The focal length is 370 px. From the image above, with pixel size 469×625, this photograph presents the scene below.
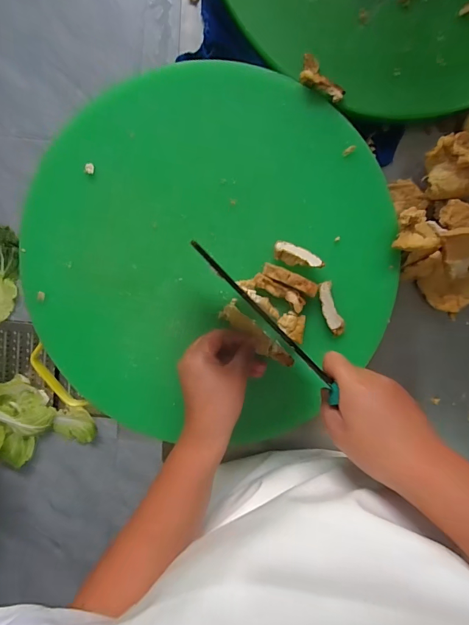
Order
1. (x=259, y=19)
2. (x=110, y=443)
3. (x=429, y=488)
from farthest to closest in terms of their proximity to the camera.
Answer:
(x=110, y=443), (x=259, y=19), (x=429, y=488)

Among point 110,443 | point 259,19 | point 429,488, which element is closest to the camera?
point 429,488

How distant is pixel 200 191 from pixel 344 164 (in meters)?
0.152

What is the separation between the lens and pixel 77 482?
4.591 ft

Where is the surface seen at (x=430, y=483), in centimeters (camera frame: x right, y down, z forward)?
(14.6, 12.8, 27.4)

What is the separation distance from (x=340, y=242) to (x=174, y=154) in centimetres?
19.8

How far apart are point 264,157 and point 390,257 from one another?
170 mm

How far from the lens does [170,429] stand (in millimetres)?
421

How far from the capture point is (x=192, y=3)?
39.7cm

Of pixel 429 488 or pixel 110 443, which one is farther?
pixel 110 443

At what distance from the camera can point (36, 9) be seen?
1.119 metres

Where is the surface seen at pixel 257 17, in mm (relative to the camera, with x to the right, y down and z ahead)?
(23, -296, 370)

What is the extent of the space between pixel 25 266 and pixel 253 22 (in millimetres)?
349

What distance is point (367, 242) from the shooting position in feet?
1.280

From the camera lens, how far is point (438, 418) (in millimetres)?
450

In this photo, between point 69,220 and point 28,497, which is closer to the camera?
point 69,220

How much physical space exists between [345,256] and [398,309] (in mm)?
113

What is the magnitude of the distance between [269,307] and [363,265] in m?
0.111

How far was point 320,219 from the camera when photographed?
0.393 metres

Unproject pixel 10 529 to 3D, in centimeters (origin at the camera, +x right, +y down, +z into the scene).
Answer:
(-85.0, 82.2, 139.4)

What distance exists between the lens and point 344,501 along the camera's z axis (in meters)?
0.275

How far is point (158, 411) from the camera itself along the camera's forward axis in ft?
1.394

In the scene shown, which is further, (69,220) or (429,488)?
(69,220)
